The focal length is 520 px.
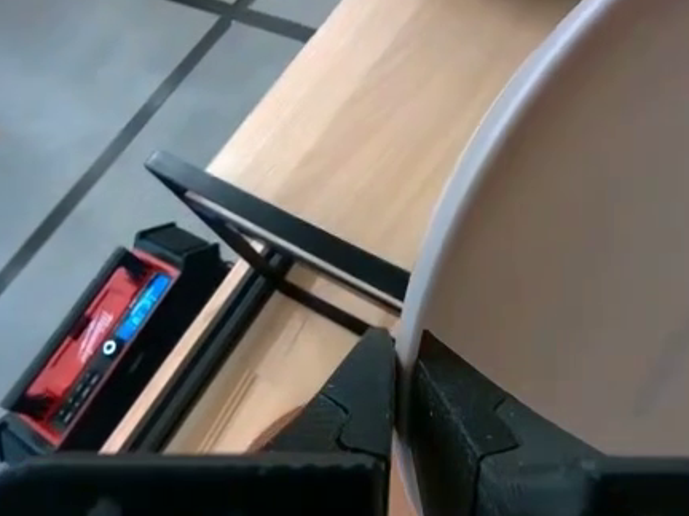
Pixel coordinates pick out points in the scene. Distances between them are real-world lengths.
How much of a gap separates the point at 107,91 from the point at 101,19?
0.46 meters

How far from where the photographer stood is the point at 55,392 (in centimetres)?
94.3

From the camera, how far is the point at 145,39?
206.3 centimetres

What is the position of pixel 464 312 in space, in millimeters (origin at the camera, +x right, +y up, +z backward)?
(25, -11, -107)

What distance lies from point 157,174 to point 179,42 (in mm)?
2001

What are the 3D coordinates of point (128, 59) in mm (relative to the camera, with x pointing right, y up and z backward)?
(-843, 775, -2032)

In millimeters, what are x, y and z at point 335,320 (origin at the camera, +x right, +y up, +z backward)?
(-6, -47, -382)

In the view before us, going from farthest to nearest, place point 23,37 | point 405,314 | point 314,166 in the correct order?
point 23,37, point 314,166, point 405,314

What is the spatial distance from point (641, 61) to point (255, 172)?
0.659 ft

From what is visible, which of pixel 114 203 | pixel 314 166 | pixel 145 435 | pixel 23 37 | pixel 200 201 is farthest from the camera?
pixel 23 37

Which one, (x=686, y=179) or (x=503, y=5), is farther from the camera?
(x=503, y=5)

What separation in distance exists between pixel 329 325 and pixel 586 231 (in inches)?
11.19

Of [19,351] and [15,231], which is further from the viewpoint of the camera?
[15,231]

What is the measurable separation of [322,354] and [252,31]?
1.83m

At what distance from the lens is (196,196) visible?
237mm

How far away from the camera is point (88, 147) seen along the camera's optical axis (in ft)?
6.08

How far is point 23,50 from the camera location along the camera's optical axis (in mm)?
2230

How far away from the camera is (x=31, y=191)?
71.67 inches

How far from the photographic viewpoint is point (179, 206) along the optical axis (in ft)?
5.32

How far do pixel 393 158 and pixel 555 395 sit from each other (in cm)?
15.8

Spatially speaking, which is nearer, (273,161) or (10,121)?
(273,161)

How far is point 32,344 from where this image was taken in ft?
4.98

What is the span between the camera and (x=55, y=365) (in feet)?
3.18
